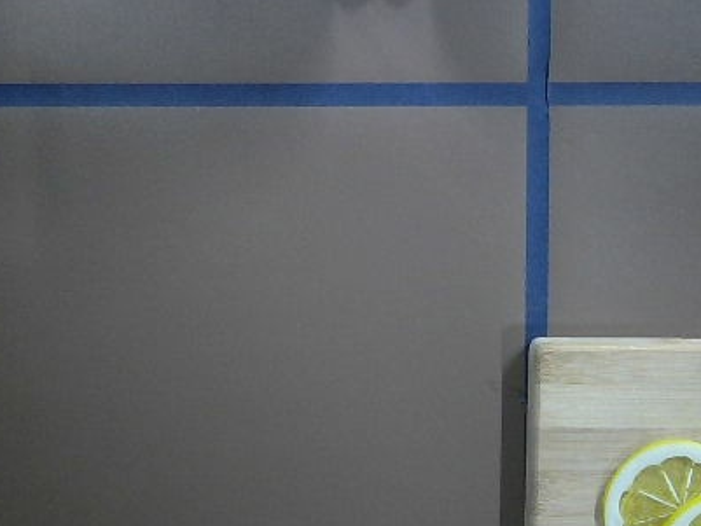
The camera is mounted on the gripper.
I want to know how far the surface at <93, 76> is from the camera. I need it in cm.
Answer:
35.7 cm.
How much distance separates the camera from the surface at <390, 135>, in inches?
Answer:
13.9 in.
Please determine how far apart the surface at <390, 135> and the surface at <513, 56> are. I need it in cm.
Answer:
6.3 cm.
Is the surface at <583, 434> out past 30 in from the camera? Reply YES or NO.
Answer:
NO.
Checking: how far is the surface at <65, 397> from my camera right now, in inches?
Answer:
14.4 in.
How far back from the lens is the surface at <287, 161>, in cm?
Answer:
35.5 cm.
